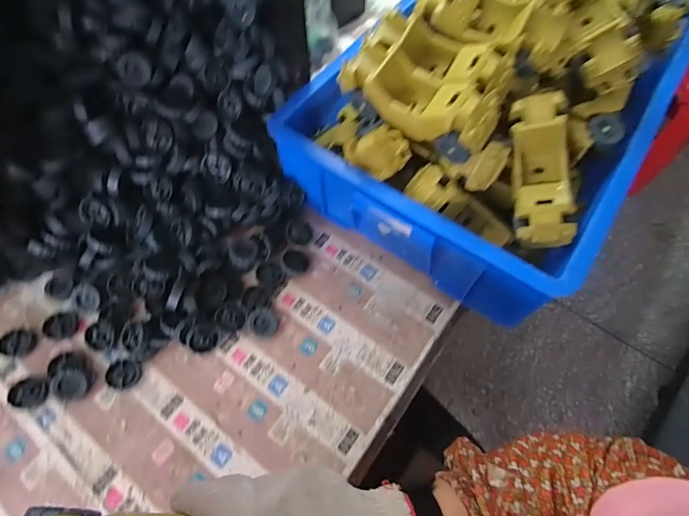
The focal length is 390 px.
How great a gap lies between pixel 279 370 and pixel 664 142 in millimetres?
1416

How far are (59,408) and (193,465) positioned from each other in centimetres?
17.5

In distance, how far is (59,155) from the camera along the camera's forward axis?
470 mm

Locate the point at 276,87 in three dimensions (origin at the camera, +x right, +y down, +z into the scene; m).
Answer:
(-0.093, -0.235, 0.530)

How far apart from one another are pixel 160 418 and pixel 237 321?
13.9 centimetres

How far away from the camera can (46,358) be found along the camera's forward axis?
476mm

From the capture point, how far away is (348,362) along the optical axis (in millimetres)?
481

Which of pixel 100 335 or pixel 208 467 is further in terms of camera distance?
pixel 100 335

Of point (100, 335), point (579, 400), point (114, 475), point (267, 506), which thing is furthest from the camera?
point (579, 400)

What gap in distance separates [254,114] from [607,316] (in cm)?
117.6

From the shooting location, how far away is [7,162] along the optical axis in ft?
1.435

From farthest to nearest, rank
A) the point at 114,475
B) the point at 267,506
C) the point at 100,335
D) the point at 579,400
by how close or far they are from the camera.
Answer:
the point at 579,400 > the point at 100,335 > the point at 114,475 > the point at 267,506

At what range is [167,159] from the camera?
51.4 cm

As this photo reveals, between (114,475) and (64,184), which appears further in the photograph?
(64,184)

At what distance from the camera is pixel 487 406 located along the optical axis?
110.9 cm

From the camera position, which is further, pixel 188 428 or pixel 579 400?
pixel 579 400

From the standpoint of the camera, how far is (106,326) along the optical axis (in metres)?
0.487

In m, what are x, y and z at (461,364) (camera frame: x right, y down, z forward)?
(0.350, 0.321, 1.158)

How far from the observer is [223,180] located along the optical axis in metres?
0.544

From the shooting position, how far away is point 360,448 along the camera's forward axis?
438mm

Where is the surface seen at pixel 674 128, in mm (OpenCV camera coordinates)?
(1011, -397, 1182)

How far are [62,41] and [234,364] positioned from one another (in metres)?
0.443

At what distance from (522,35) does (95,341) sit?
59.6cm
